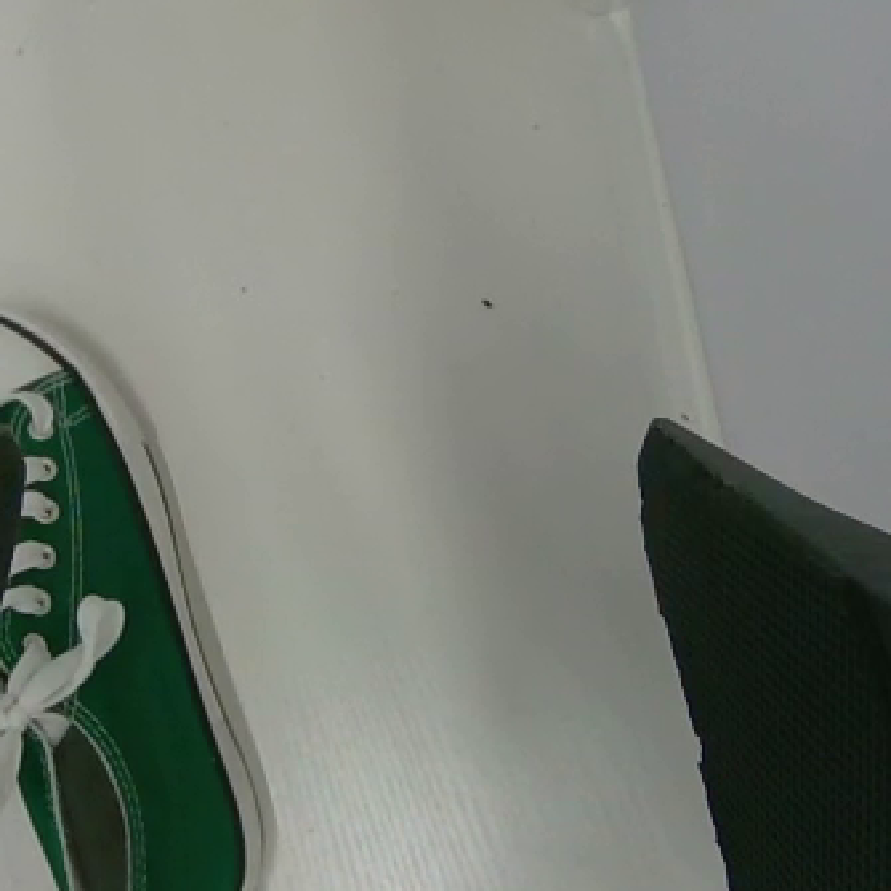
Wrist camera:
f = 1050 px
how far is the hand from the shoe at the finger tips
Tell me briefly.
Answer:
237 millimeters.
